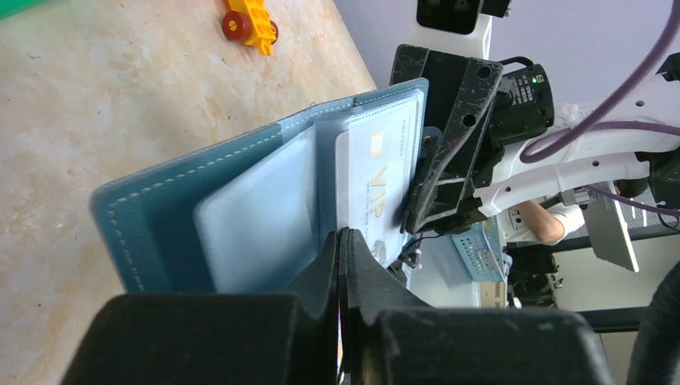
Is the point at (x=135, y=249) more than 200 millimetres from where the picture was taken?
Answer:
No
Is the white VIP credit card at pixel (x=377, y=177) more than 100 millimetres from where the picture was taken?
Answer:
Yes
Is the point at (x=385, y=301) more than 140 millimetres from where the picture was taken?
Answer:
No
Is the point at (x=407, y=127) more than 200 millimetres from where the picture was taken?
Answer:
No
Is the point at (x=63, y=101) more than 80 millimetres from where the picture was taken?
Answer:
Yes
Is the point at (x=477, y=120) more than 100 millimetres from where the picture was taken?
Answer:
Yes
